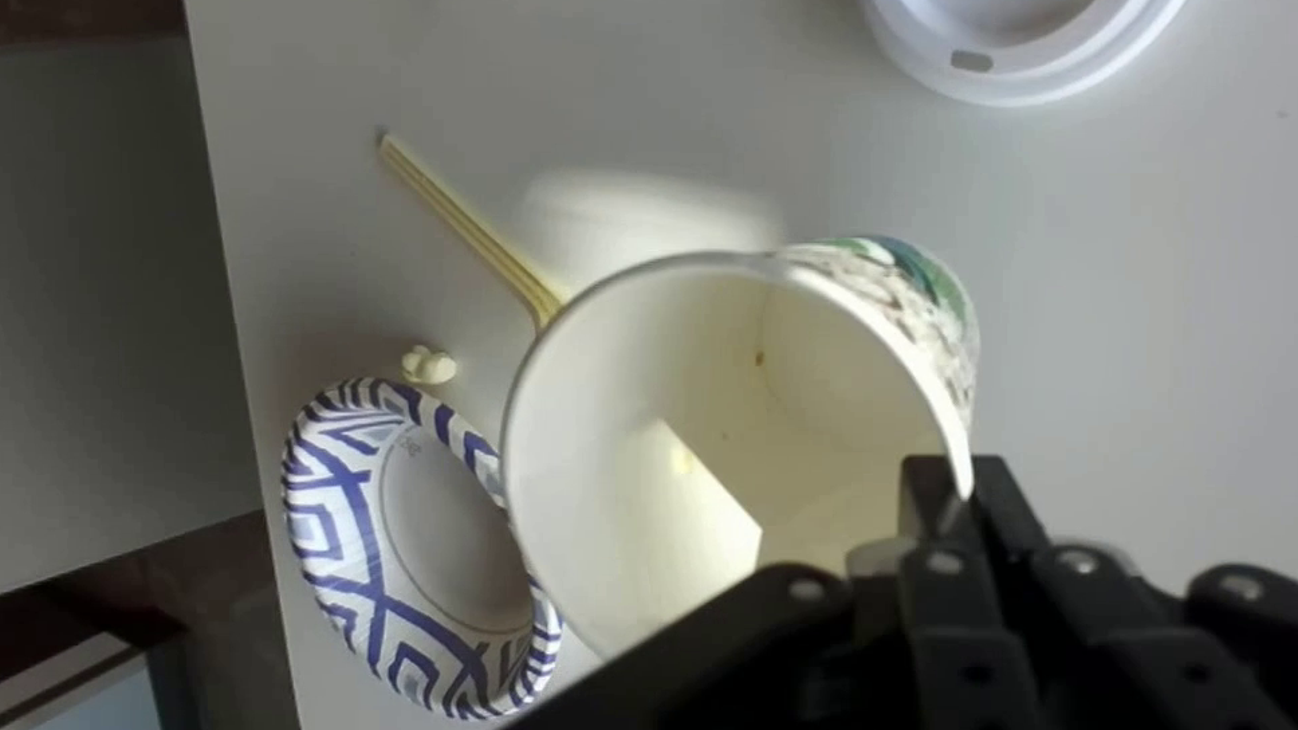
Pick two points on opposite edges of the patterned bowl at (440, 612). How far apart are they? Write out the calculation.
Actual span ≈ 14.7 cm
Edge pixels: (348, 381), (478, 718)
Apparent span = √((478 − 348)² + (718 − 381)²) = 361 px
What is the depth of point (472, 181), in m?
0.36
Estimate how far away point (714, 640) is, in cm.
11.0
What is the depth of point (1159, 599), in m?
0.12
